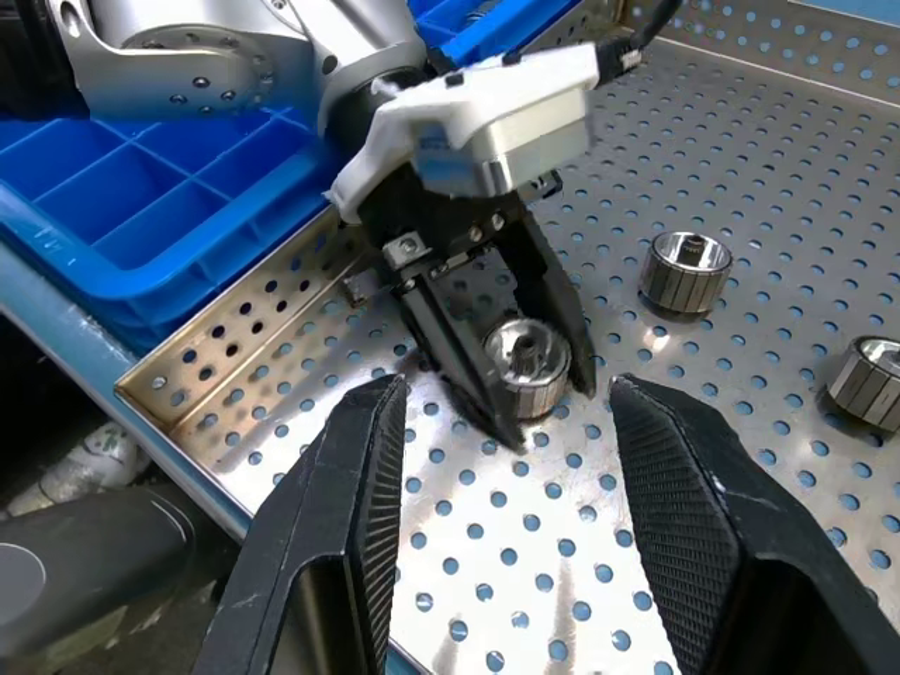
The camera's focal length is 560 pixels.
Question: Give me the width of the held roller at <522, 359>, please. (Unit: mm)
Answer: Around 29mm, I'd say.

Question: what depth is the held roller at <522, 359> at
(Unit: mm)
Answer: The held roller at <522, 359> sits about 226mm away.

